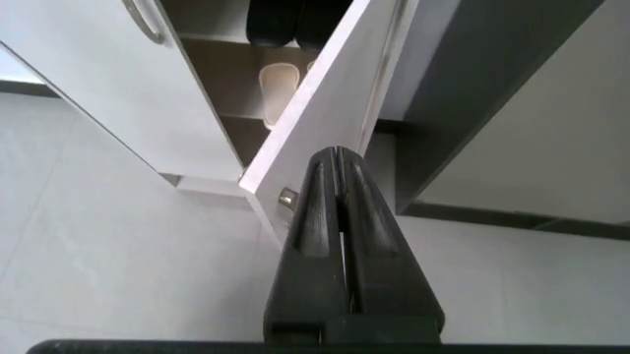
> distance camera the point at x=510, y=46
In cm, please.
Looks like 42.8 cm.
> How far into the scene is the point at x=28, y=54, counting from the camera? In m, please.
The camera is 0.501 m from the point at x=28, y=54.
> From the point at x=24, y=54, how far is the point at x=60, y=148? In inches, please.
approx 24.7 in
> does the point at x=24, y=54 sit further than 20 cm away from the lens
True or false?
true
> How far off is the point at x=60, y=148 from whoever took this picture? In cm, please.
I'd estimate 101.4 cm.
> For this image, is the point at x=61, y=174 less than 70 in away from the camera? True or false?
true
